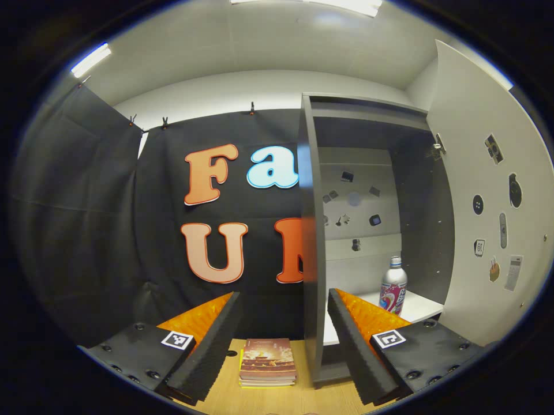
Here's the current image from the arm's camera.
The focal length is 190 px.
[INFO] nearest pick (the bottle at (393, 286), the spot at (252, 253)): The bottle at (393, 286)
[INFO] depth at the cabinet at (314, 230): 324 millimetres
[INFO] the spot at (165, 100) depth estimate: 1190 millimetres
[INFO] camera depth of the spot at (284, 89): 1246 millimetres
[INFO] excess range of the spot at (273, 129) relative to the spot at (221, 291): 137 millimetres
